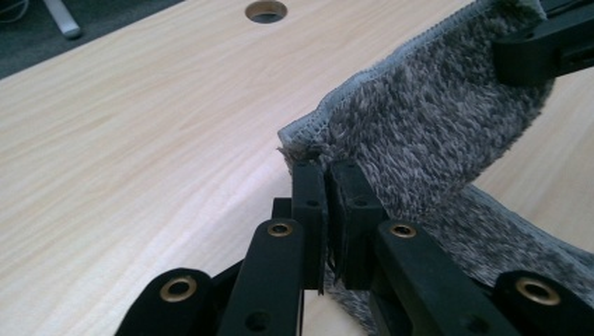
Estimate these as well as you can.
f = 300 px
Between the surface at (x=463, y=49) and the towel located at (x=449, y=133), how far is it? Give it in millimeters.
32 mm.
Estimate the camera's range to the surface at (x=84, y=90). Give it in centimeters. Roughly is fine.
28 cm.
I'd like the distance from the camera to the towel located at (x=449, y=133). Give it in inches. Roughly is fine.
5 in.
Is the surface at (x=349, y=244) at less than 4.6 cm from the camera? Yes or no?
No.
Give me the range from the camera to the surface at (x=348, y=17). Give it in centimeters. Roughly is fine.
35 cm.
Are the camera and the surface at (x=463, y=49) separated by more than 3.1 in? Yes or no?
Yes.
